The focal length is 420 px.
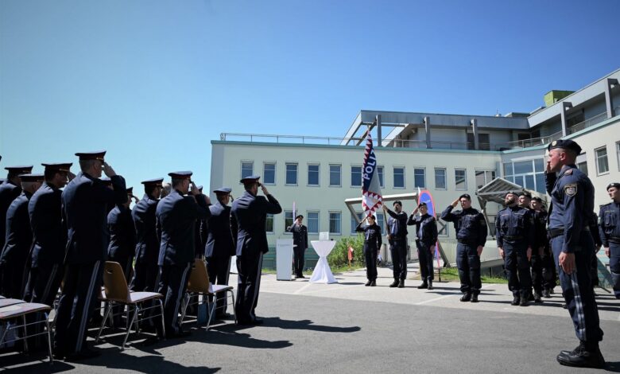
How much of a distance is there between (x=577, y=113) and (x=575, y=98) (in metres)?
2.23

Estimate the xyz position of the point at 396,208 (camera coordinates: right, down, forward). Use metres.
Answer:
(2.34, 0.59, 11.38)

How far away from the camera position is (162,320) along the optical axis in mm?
5215

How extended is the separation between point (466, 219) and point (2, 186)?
828 centimetres

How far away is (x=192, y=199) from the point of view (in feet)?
18.3

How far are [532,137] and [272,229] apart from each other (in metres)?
25.9

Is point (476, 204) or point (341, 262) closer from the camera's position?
point (341, 262)

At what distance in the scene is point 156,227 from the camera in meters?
6.12

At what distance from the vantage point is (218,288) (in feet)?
20.2

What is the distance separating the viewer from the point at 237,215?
666 cm

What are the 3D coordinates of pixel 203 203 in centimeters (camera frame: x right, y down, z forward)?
(-151, 23, 591)

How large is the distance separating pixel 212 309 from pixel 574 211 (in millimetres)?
4694

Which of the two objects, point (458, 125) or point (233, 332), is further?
point (458, 125)

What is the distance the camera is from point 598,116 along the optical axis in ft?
94.7

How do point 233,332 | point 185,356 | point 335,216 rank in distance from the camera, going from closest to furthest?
point 185,356 < point 233,332 < point 335,216

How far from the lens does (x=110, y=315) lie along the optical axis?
621cm

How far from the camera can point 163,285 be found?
5492 millimetres

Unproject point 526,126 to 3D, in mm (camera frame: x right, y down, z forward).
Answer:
(20048, -5554, 38781)

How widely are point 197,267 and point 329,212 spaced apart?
2719 centimetres

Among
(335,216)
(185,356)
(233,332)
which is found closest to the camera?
(185,356)

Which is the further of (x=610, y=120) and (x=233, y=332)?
(x=610, y=120)

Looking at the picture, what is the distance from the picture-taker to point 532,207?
31.1ft

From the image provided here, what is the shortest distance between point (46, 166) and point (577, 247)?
5.99 metres
